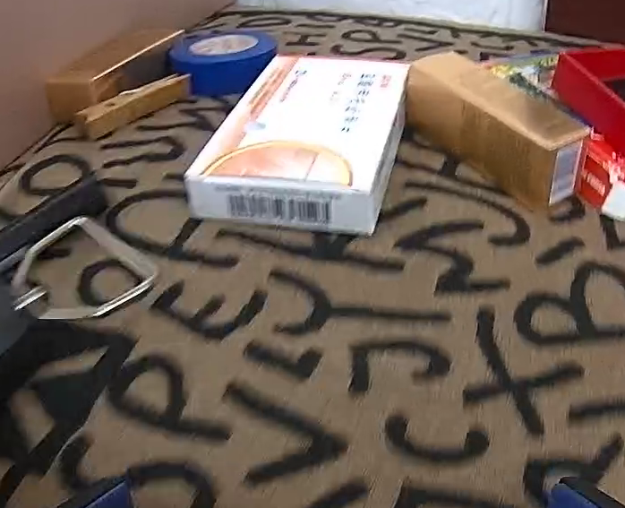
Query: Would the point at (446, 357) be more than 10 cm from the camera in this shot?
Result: yes
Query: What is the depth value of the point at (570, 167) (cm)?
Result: 23 cm, roughly.
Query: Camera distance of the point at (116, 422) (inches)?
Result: 7 in, roughly.
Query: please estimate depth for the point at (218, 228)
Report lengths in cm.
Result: About 23 cm.
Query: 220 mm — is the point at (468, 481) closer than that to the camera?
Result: yes
